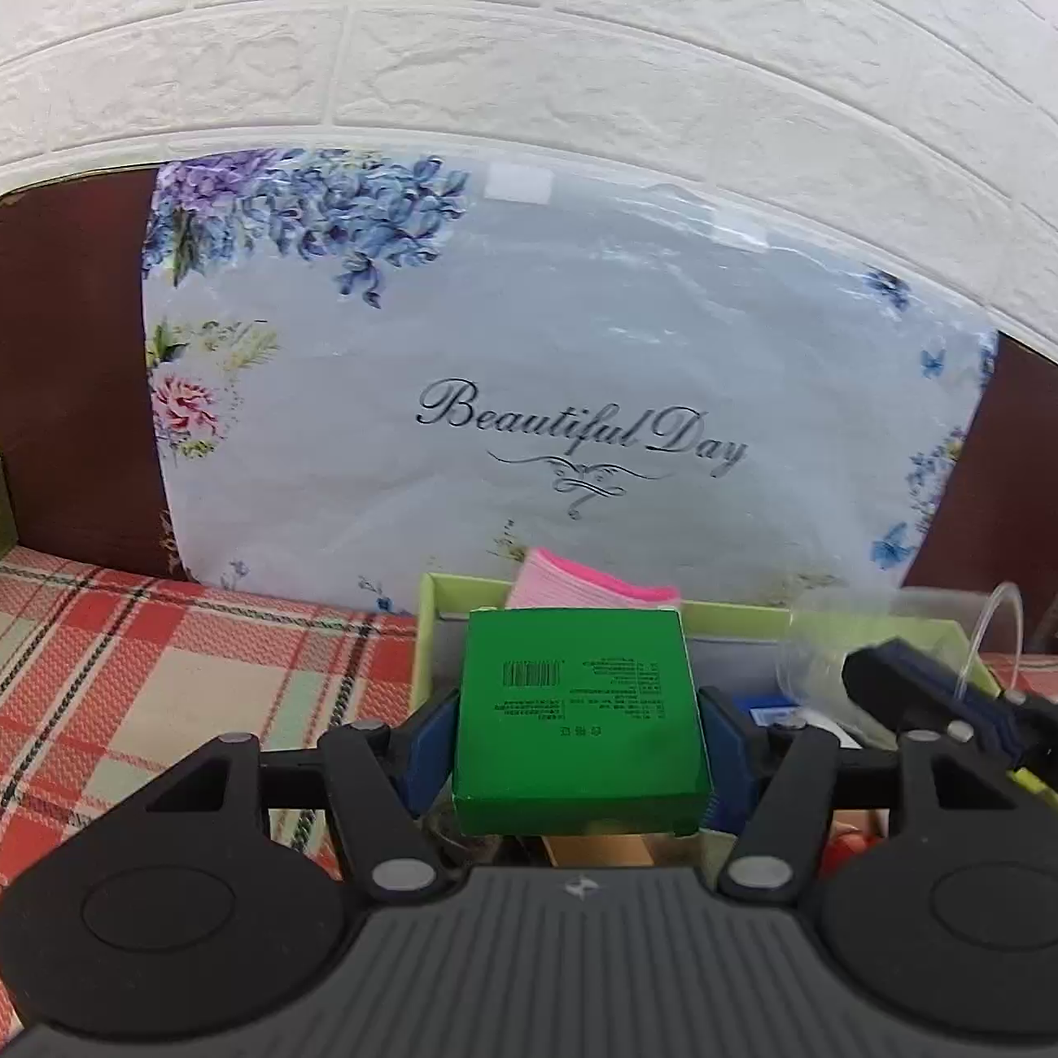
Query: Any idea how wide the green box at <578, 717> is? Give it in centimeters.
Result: roughly 5.5 cm
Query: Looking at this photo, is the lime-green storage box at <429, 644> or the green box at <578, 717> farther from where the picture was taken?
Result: the lime-green storage box
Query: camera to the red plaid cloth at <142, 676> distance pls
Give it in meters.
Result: roughly 0.262 m
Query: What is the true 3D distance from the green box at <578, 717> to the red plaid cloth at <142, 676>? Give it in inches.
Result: roughly 10.8 in
